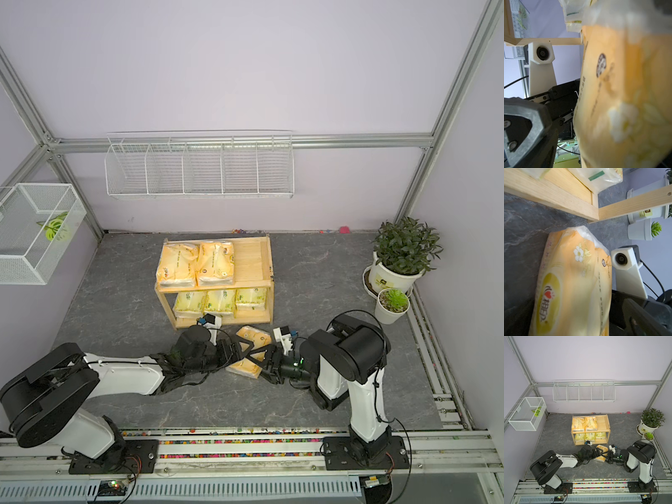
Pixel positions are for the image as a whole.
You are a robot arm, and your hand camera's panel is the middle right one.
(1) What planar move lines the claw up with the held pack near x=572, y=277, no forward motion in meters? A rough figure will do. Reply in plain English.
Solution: Needs 0.00 m left and 0.03 m up to point at the held pack near x=572, y=277.
